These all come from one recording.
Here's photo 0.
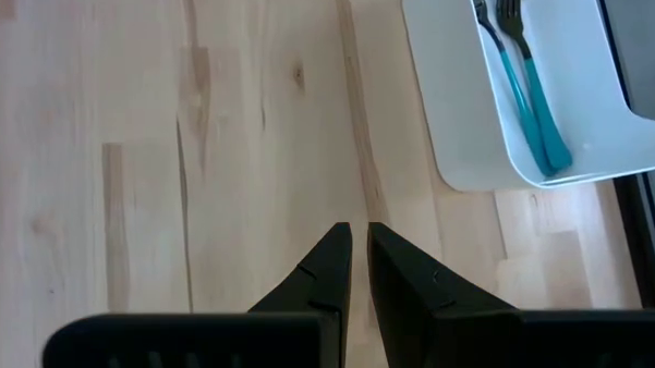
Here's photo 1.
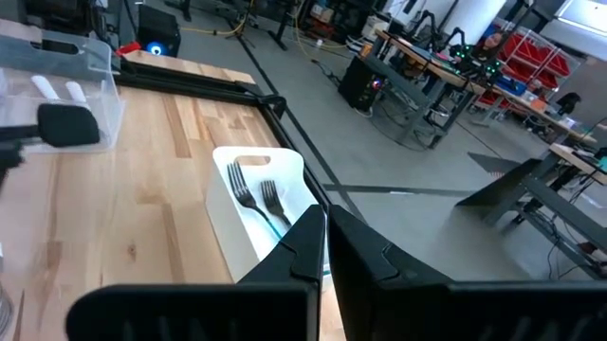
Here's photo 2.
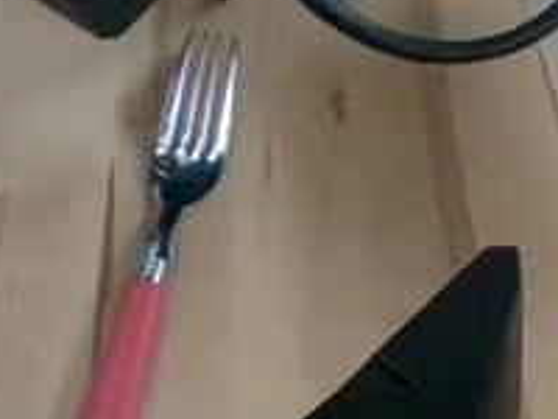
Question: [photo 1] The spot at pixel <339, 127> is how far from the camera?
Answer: 3050 mm

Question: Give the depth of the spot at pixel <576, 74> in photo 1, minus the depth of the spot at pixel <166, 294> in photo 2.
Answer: 4533 mm

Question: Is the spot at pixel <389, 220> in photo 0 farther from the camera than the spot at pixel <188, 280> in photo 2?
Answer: No

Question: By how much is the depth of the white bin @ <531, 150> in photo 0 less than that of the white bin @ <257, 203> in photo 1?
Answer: 153 mm

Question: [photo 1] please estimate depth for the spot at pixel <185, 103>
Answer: 606 mm

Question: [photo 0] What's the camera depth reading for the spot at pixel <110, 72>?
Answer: 224 mm

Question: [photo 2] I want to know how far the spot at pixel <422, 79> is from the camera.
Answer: 381 mm

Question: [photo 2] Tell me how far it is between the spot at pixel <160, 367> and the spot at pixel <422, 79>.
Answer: 157 mm

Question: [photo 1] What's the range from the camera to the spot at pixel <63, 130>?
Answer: 241 mm

